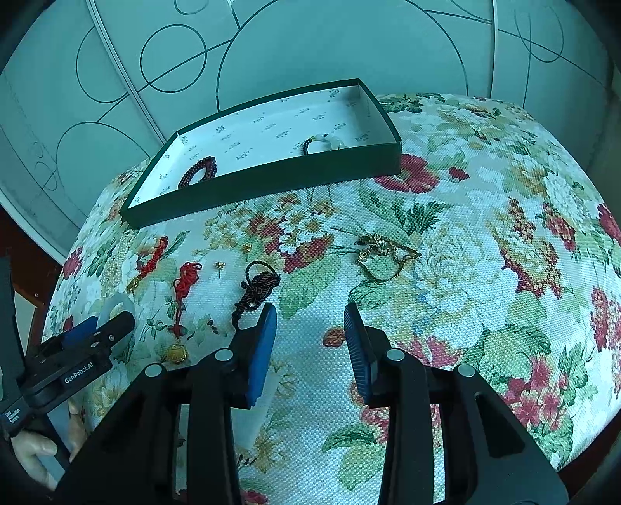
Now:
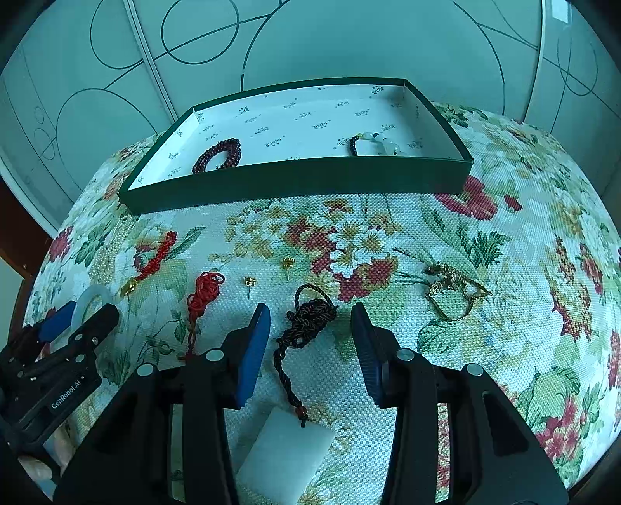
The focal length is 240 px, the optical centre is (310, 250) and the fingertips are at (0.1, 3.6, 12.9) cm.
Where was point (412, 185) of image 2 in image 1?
[350, 173]
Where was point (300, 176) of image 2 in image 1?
[260, 179]
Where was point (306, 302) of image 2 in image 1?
[257, 274]
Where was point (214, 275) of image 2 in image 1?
[194, 264]
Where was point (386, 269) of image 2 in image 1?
[323, 244]
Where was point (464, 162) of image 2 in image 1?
[392, 145]
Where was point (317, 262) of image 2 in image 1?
[269, 245]
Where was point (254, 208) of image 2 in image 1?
[225, 211]
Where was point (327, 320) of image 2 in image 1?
[272, 286]
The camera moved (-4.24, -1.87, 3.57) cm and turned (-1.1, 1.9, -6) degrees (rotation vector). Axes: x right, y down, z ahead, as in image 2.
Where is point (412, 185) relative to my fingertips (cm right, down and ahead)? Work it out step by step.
Same point in image 1: (350, 173)
Lens distortion: too large to triangulate
Depth ≈ 16.7 cm
Right of the camera ≈ 7.8 cm
Down from the camera ≈ -4.9 cm
Offset = (right, down, depth) − fingertips = (7.8, -4.9, 16.7) − (0.1, 3.6, 12.9) = (7.7, -8.5, 3.8) cm
Between the fingers? no
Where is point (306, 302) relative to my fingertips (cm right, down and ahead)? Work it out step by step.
Same point in image 1: (257, 274)
Lens distortion: small
With the camera's turn undone = (257, 274) rotated by (1.1, -1.9, 6) degrees = (247, 263)
Parallax in x = 247 − 306 = -59 px
Pixels from centre = 247 − 310 = -63 px
Depth = (focal length × move right − pixels from centre × move ahead) / parallax = (240 × (-4.24) − (-63) × 3.57) / (-59) = (-1017.6 − (-224.91)) / (-59) = -792.69 / (-59) = 13.4 cm
Right of the camera = (x − centre x) × depth / focal length = (306 − 310) × 13.4 / 240 = -0.2 cm
Down from the camera = (y − centre y) × depth / focal length = (302 − 250) × 13.4 / 240 = 2.9 cm
Offset = (right, down, depth) − fingertips = (-0.2, 2.9, 13.4) − (0.1, 3.6, 12.9) = (-0.3, -0.7, 0.5) cm
Between the fingers? maybe
